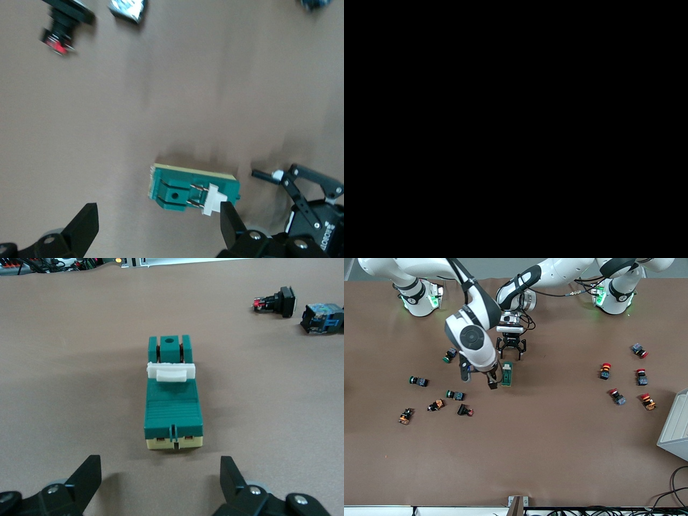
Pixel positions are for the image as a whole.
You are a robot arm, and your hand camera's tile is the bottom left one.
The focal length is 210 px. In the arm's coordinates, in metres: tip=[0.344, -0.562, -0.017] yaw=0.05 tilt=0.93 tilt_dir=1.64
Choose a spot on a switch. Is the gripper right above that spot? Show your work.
Switch: pixel (173, 403)
Spot straight below the gripper: (160, 467)
Offset right in the image ≈ 0.013 m
Offset up in the image ≈ 0.034 m
Image right, in the arm's axes = (cos(yaw), sin(yaw)) = (cos(0.05), sin(0.05)) = (0.999, 0.050)
Image up, in the arm's axes = (-sin(yaw), cos(yaw)) = (-0.050, 0.999)
Move = offset right * image right + offset up * image up = 0.013 * (0.999, 0.050) + 0.034 * (-0.050, 0.999) = (0.011, 0.035) m
Target = tip + move = (0.344, -0.562) + (0.011, 0.035) = (0.355, -0.527) m
Length of the move = sqrt(0.011^2 + 0.035^2) = 0.037 m
Lined up (within 0.02 m)? 0.037 >= 0.02, so no
